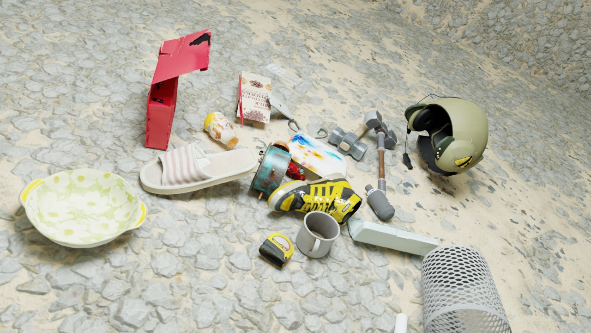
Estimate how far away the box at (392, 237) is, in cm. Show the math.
Opposite edges: (347, 226), (437, 246)
True span parallel to the image plane ≈ 22.3 cm
Span in the image = √((437 − 347)² + (246 − 226)²) = 92 px
Focal length ≈ 420 px
Distance from the camera = focal length × true span / span in the image = 420 × 22.3 / 92 = 101.8 cm
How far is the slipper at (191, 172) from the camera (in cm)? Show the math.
Opposite edges: (140, 183), (254, 152)
True span parallel to the image plane ≈ 26.4 cm
Span in the image = √((254 − 140)² + (183 − 152)²) = 118 px
Distance from the camera = focal length × true span / span in the image = 420 × 26.4 / 118 = 94.0 cm
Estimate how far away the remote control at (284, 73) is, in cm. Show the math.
Opposite edges: (267, 65), (300, 83)
True span parallel to the image plane ≈ 13.7 cm
Span in the image = √((300 − 267)² + (83 − 65)²) = 38 px
Distance from the camera = focal length × true span / span in the image = 420 × 13.7 / 38 = 151.4 cm
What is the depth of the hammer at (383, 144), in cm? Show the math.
Opposite edges: (368, 112), (384, 193)
True span parallel to the image plane ≈ 24.9 cm
Span in the image = √((384 − 368)² + (193 − 112)²) = 83 px
Distance from the camera = focal length × true span / span in the image = 420 × 24.9 / 83 = 126.0 cm
